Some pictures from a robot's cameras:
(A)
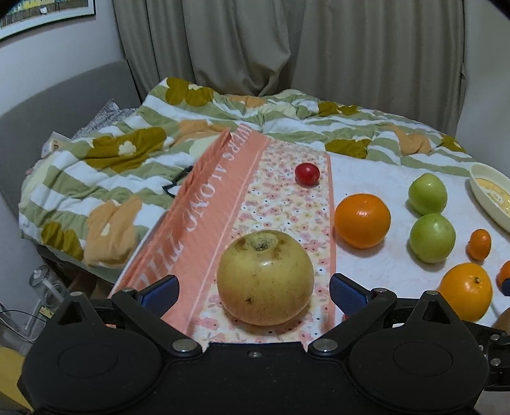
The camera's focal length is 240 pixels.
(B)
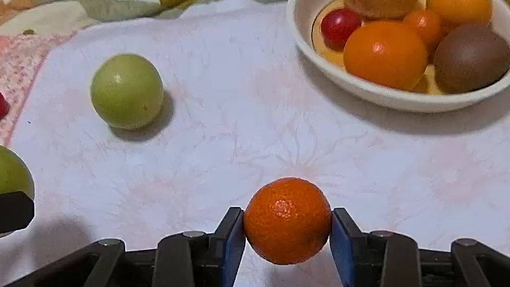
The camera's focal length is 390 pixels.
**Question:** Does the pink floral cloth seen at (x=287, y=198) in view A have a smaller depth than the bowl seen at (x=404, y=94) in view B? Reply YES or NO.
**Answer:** NO

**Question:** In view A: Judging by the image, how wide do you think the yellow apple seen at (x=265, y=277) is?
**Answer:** 6.9 cm

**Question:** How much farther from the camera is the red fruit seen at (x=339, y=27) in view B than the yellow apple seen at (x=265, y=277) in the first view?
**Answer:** 15.2 cm

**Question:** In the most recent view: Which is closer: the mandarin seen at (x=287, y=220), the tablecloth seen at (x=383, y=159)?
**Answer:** The mandarin

